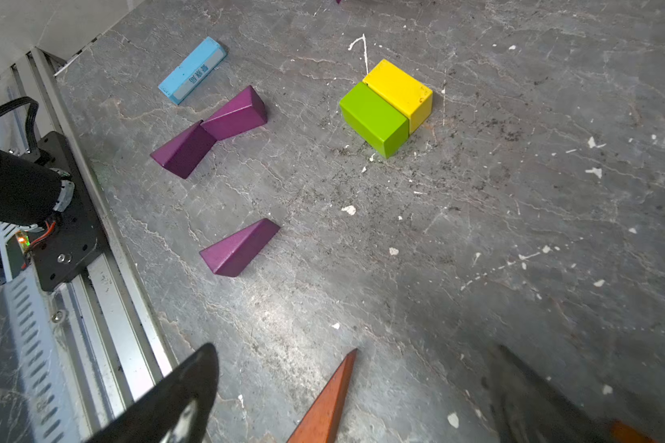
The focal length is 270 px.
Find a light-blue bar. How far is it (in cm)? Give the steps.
Location: (194, 71)
Edge pixels: (167, 96), (219, 43)
Apparent size = sqrt((219 - 167)**2 + (96 - 43)**2) = 74 px
True size ~ 8.6 cm
Depth = focal length * true size / apparent size = 270 * 8.6 / 74 = 31.4 cm
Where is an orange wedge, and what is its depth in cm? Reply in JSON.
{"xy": [325, 407], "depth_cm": 17.1}
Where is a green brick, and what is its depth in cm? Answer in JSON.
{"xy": [373, 116], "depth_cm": 23.4}
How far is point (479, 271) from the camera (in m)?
0.21
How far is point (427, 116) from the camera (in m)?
0.25
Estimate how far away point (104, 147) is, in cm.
33.0
